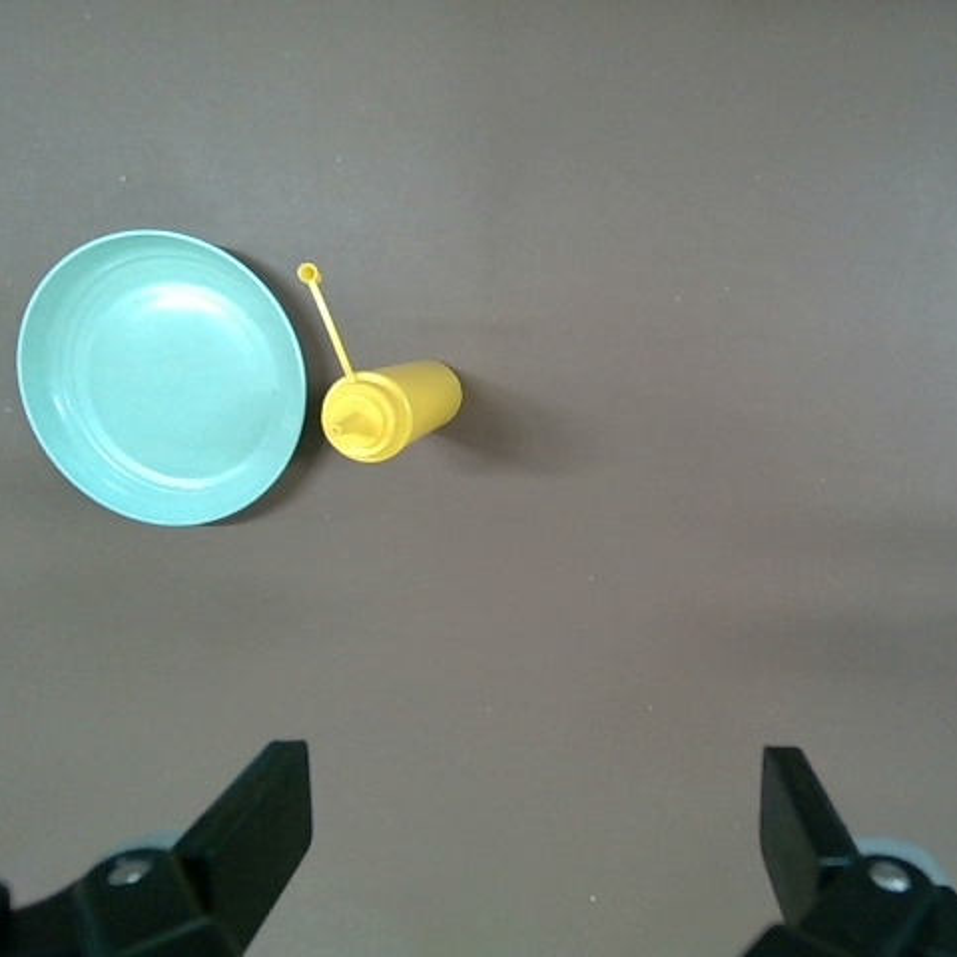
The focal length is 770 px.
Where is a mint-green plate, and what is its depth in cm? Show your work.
Pixel: (160, 381)
Edge pixels: (52, 268), (269, 485)
Size in pixels = sqrt((269 - 52)**2 + (485 - 268)**2) = 307 px
True size ~ 19.9 cm
Depth = focal length * true size / size in pixels = 770 * 19.9 / 307 = 49.9 cm
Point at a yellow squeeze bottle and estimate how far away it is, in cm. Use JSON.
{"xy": [393, 409], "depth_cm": 39.8}
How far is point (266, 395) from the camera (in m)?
0.532
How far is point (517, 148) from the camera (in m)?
0.501
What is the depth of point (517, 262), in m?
0.514
